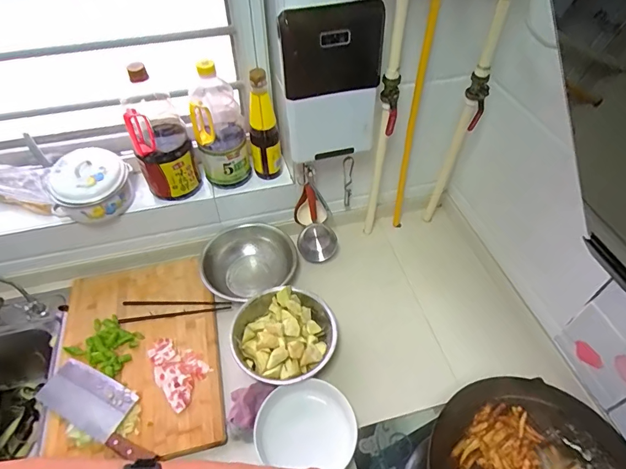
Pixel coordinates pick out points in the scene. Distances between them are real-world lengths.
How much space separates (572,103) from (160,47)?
94.7 centimetres

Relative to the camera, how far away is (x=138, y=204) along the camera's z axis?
0.968 metres

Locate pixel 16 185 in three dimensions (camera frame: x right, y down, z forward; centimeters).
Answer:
(-64.7, -10.6, 88.0)

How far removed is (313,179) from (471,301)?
564 millimetres

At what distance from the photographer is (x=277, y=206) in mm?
1001

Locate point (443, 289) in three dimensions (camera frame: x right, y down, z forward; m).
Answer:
(0.366, 0.154, 1.131)

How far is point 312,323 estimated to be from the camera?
87.6 centimetres

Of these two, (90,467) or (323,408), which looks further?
(323,408)

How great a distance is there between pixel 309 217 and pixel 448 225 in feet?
1.287

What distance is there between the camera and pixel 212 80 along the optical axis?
2.650 feet

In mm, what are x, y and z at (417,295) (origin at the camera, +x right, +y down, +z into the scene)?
(296, 174, 1144)

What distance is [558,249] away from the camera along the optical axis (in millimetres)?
1005

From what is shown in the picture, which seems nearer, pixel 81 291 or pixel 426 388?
pixel 81 291

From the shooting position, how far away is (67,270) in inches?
39.68

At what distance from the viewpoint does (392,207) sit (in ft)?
3.574

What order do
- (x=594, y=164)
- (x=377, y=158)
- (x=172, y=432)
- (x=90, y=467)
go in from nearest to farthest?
(x=90, y=467)
(x=172, y=432)
(x=377, y=158)
(x=594, y=164)

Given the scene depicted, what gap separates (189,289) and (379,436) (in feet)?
1.707

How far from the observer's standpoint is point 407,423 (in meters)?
0.774

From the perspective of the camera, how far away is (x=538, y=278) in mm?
1027

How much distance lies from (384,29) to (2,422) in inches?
48.61

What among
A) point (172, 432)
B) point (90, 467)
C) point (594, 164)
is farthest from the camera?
point (594, 164)

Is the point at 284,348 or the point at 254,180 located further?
the point at 254,180

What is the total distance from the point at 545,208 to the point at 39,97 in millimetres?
1179
